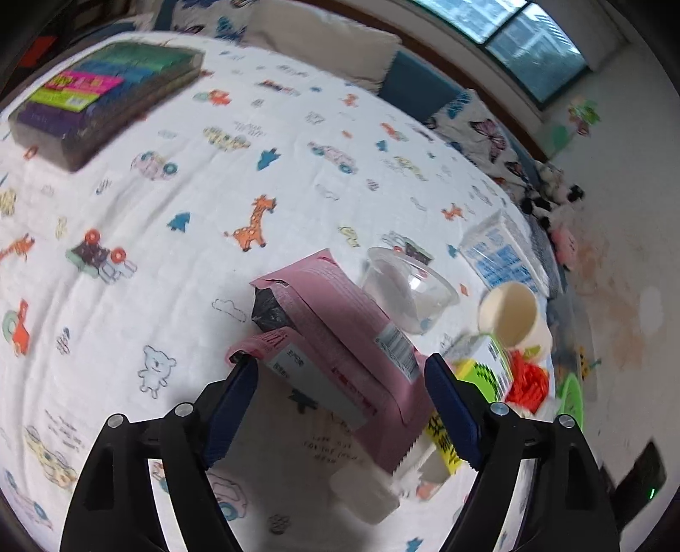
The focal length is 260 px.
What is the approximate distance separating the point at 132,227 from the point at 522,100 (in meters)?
2.17

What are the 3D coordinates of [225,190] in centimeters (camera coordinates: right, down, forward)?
(-8.5, -7.4, 17.3)

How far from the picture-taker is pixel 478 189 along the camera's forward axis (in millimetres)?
390

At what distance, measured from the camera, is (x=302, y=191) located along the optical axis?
0.663 ft

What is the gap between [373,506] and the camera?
3.88 inches

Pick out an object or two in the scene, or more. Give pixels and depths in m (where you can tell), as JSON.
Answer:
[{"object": "clear plastic cup", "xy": [408, 293]}, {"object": "pink snack bag", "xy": [336, 357], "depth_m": 0.113}]

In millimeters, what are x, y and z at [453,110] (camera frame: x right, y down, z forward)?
(475, -742, 826)

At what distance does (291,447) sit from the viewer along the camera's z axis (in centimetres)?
12.6

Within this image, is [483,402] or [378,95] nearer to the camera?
[483,402]

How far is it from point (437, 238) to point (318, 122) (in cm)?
18.6

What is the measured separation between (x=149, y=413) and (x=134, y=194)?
14.8cm

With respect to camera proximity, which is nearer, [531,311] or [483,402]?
[483,402]

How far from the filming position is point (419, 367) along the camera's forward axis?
0.13 metres

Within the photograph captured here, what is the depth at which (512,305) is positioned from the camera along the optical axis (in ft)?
0.73

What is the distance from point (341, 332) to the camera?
0.12 m

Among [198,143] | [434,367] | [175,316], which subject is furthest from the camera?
[198,143]

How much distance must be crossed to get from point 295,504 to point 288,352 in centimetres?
9.9

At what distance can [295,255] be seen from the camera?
176mm
